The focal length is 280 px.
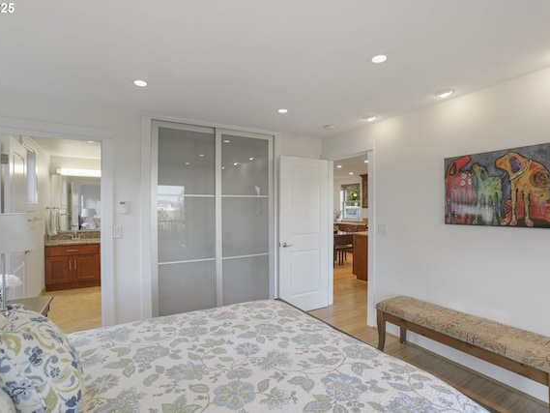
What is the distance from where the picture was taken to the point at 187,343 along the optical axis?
1551 mm

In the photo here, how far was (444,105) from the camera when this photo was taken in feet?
8.71

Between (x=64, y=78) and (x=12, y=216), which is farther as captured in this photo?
(x=64, y=78)

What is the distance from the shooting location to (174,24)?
5.20ft

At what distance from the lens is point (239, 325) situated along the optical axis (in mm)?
1799

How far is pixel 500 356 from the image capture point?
1902 millimetres

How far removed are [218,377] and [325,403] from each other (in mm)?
466

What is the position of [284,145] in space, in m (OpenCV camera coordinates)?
(0.14, -0.85, 3.98)

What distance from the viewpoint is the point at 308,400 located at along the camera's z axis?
3.53 ft

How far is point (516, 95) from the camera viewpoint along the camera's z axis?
7.12 ft

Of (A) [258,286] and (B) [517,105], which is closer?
(B) [517,105]

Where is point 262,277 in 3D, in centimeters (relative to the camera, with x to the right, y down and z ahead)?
(-17, 95, 384)

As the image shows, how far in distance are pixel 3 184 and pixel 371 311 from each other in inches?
157

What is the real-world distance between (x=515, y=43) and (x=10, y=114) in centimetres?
392

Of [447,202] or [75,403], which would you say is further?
[447,202]

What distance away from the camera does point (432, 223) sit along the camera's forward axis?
9.10ft

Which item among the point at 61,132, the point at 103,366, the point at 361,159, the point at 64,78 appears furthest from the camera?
the point at 361,159

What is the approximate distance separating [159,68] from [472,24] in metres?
2.00

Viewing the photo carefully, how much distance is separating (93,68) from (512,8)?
2.61m

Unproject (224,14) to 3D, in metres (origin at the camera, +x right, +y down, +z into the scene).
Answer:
(-0.26, -1.01, 1.50)

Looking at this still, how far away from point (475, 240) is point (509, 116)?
103 cm

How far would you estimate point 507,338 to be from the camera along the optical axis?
198 centimetres

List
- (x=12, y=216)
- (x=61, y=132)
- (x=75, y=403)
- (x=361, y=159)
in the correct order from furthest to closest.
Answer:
(x=361, y=159)
(x=61, y=132)
(x=12, y=216)
(x=75, y=403)
